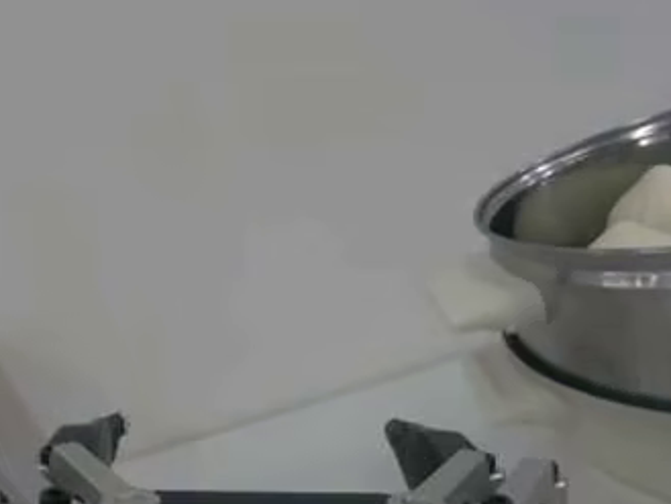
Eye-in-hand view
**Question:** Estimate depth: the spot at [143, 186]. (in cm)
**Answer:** 66.3

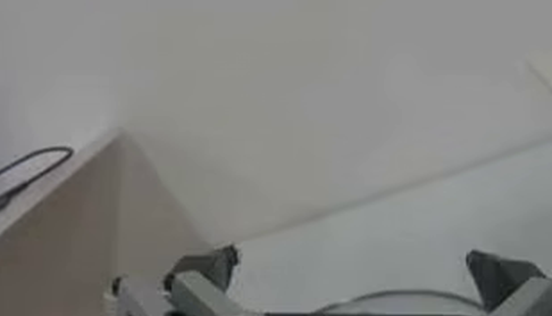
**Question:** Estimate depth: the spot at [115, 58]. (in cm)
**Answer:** 71.8

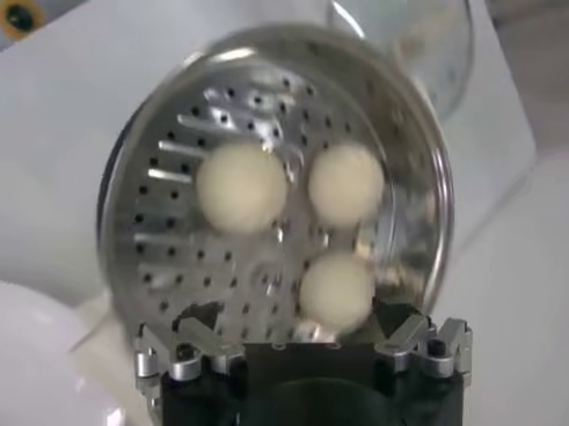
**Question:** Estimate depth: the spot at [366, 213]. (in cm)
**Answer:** 35.0

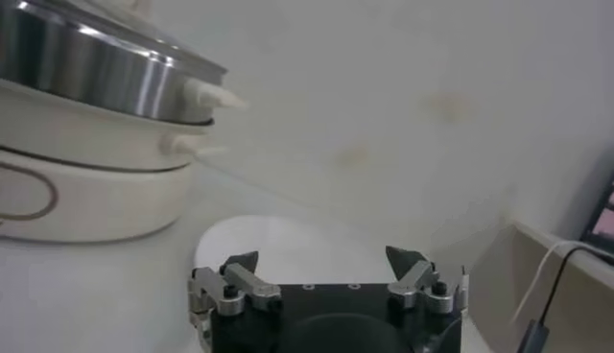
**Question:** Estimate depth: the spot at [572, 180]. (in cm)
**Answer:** 68.8

